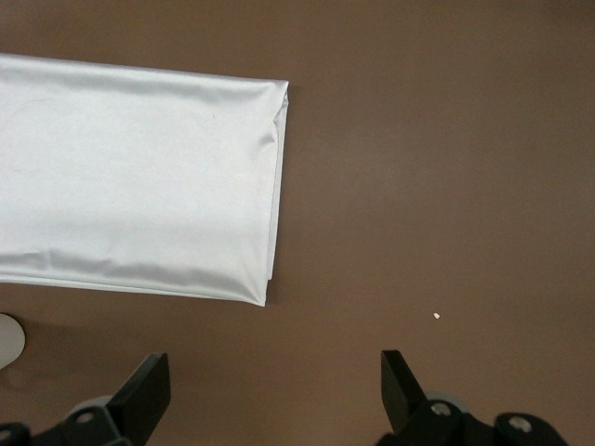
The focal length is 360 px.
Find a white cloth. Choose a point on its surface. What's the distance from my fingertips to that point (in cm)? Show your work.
Where the fingertips would meet: at (275, 355), depth ≈ 16.4 cm
White cloth: at (141, 172), depth ≈ 56.2 cm
Ahead = object depth - fingertip depth = 56.2 - 16.4 = 39.8 cm
Right of the fingertips ≈ -23.7 cm
Down from the fingertips ≈ -14.2 cm
Total distance = √(ahead² + right² + down²) = √(39.8² + (-23.7)² + (-14.2)²) = 48.4 cm
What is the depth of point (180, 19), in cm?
54.7
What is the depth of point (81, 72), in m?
0.546
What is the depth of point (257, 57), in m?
0.554
